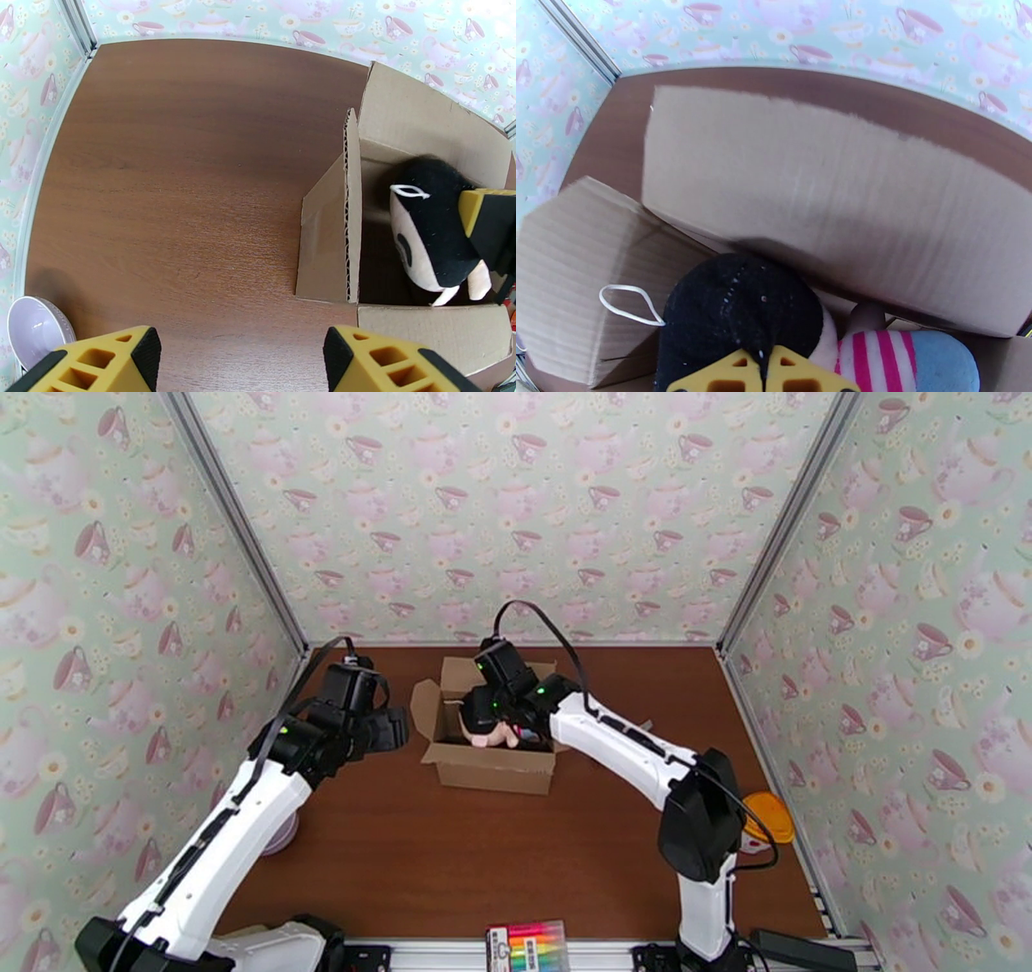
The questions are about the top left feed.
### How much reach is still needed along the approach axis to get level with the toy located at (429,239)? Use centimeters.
approximately 7.5 cm

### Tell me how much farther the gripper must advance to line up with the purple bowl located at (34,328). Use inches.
approximately 3.4 in

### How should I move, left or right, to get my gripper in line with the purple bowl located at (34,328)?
left

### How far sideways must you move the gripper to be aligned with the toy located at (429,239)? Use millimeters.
right by 136 mm

